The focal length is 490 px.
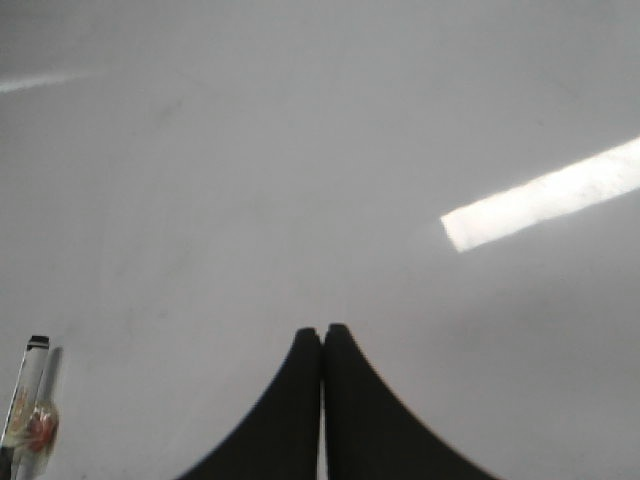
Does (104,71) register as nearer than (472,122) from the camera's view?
No

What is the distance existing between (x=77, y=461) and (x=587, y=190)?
0.367m

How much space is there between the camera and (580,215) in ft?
0.749

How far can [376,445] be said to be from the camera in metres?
0.068

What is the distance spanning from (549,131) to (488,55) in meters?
0.063

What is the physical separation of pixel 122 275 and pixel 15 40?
0.496 metres

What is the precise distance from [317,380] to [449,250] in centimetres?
17.9

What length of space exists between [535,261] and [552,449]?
8.1cm

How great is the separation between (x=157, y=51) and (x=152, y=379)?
314mm

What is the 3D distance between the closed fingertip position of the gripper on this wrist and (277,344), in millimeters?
180

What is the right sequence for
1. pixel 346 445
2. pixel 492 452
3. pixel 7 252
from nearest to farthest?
pixel 346 445, pixel 492 452, pixel 7 252

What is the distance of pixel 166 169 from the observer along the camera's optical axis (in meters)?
0.412

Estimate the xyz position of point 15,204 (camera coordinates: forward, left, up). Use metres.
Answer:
(0.527, 0.329, 0.027)

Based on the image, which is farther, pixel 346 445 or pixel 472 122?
pixel 472 122

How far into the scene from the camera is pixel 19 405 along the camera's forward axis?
37.0 cm

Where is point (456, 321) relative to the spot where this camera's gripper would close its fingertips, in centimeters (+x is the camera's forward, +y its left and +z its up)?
(12.5, -6.4, -1.3)

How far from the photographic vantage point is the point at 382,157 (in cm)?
29.6

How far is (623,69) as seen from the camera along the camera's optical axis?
23.8 centimetres

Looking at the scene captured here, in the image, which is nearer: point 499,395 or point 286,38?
point 499,395

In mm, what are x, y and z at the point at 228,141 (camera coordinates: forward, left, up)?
(379, 74, 68)

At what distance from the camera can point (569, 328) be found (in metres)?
0.216

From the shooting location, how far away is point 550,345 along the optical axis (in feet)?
0.715

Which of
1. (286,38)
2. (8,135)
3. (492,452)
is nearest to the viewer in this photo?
(492,452)

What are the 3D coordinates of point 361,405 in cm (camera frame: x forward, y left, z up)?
(7.9, -0.6, -2.8)

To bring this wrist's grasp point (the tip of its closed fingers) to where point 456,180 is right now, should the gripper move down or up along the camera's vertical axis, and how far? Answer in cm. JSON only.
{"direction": "up", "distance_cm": 5.8}

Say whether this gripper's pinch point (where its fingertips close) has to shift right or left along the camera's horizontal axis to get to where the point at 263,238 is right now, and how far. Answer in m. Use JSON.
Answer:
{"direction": "left", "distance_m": 0.041}

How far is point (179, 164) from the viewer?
1.327 feet
